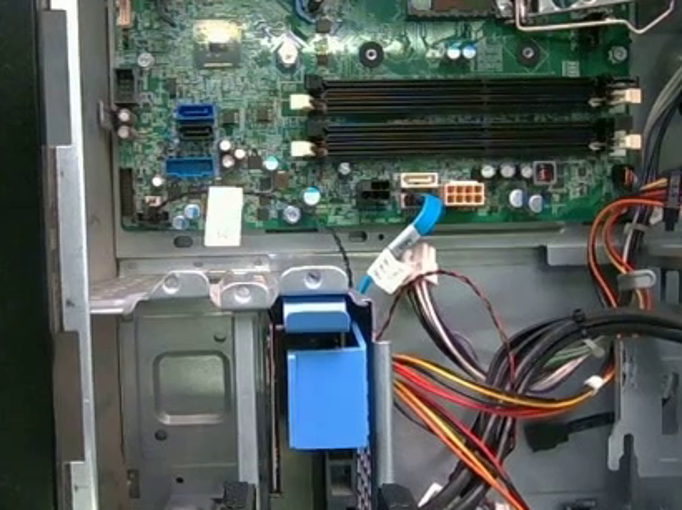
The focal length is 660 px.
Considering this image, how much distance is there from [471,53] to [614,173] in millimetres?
90

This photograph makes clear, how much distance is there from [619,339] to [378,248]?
111mm

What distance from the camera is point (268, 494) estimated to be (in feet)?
0.571

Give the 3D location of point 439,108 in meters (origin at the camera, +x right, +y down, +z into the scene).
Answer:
(0.045, -0.067, 0.309)

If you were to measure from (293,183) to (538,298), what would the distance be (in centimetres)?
13.5

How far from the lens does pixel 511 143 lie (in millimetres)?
314

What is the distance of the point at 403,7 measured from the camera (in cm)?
31.1

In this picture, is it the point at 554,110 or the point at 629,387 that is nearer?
the point at 629,387

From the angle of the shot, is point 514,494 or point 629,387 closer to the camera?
point 514,494

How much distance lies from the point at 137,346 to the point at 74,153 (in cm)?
18.0

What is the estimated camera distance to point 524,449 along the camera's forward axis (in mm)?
343

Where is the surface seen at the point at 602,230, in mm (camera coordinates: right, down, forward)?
(120, -11, 314)

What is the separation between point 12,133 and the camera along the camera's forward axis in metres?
0.142

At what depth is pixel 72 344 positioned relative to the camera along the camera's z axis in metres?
0.151

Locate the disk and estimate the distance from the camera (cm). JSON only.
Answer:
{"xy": [326, 389], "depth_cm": 17.0}

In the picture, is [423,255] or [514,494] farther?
[423,255]

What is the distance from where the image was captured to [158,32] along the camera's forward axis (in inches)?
11.62

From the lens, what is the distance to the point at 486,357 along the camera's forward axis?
0.332m
